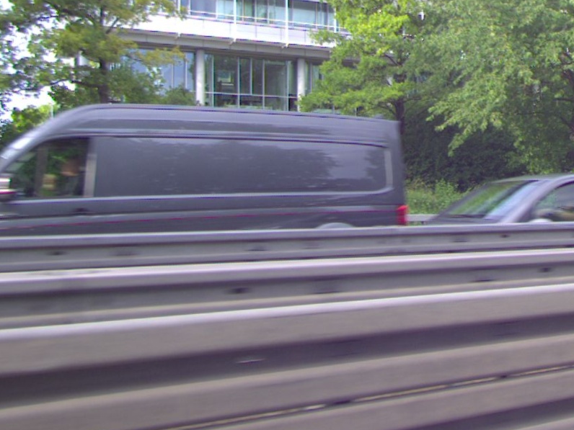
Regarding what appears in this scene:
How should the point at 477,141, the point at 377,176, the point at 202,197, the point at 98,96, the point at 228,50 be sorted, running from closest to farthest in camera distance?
the point at 202,197
the point at 377,176
the point at 98,96
the point at 477,141
the point at 228,50

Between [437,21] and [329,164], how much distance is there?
15.5m

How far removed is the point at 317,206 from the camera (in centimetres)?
1003

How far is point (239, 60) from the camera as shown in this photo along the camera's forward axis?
130 feet

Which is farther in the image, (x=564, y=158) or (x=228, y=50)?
(x=228, y=50)

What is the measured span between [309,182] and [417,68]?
13174 mm

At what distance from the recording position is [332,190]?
1010 centimetres

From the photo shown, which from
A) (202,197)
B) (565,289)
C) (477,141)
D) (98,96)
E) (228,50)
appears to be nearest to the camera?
(565,289)

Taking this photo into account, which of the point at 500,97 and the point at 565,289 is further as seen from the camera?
the point at 500,97

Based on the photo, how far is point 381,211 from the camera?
1034 cm

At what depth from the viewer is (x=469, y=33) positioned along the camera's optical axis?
1904 centimetres

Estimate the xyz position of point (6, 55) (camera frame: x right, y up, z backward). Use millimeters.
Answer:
(-7860, 4426, -21830)

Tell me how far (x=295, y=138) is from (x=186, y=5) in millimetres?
19885

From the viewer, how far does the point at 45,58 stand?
21534mm

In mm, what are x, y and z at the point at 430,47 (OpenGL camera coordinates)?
(4653, 5210, -22394)

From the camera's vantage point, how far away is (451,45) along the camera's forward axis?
64.1 feet

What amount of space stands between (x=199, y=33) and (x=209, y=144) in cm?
2684

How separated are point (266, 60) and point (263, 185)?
101 feet

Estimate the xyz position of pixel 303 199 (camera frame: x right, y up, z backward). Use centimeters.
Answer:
(24, 22, -994)

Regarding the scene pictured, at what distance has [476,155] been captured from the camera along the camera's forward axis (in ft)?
91.4

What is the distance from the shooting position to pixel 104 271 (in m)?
3.92

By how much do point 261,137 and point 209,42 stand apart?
26647 millimetres

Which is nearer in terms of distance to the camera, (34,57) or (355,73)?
(34,57)
